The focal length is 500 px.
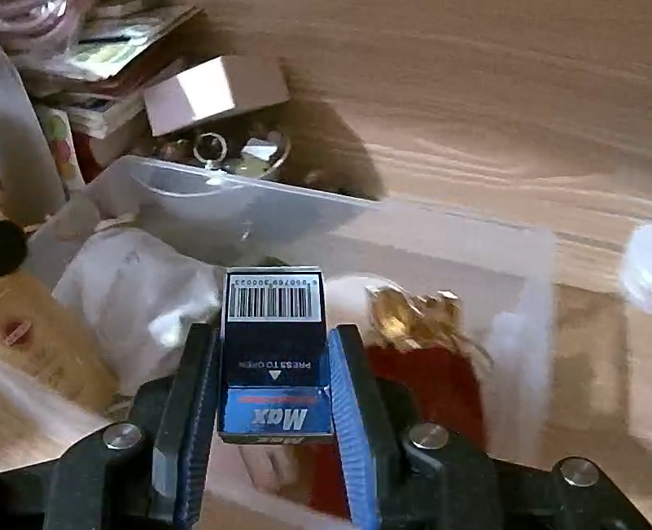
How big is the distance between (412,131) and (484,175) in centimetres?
5.9

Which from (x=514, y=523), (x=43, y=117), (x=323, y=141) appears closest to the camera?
(x=514, y=523)

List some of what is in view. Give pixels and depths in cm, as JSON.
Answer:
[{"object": "small blue cardboard staple box", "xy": [275, 357], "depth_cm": 12.2}]

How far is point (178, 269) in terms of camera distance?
261 mm

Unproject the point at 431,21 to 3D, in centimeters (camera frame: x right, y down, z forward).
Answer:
(6.8, -14.7, 27.9)

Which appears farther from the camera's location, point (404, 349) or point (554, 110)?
point (554, 110)

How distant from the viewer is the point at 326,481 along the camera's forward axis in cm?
16.6

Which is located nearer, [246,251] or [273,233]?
[273,233]

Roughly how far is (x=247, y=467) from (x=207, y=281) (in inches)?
4.61

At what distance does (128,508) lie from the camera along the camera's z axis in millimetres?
67

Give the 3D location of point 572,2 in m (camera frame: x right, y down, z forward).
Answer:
(0.149, -0.146, 0.238)

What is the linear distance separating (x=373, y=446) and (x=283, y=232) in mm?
223

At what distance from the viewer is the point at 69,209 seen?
0.255 m

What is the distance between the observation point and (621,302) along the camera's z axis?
0.295 metres

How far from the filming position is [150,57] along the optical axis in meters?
0.305

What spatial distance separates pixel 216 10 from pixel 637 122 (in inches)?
11.78

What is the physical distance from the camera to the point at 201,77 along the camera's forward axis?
28.2 centimetres

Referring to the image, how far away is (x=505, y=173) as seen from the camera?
0.328m
